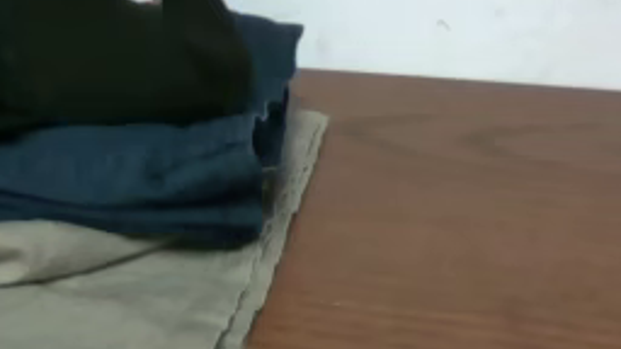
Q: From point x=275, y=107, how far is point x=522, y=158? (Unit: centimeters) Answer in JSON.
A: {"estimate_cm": 17.9}
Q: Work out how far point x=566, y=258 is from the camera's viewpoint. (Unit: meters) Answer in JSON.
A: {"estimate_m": 0.406}
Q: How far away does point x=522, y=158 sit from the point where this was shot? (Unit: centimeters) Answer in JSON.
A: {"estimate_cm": 50.1}
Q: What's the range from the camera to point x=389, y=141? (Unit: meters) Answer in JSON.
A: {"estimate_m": 0.516}
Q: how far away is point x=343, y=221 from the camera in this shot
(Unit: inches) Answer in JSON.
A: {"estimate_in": 17.0}
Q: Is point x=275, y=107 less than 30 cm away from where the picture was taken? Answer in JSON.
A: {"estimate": false}
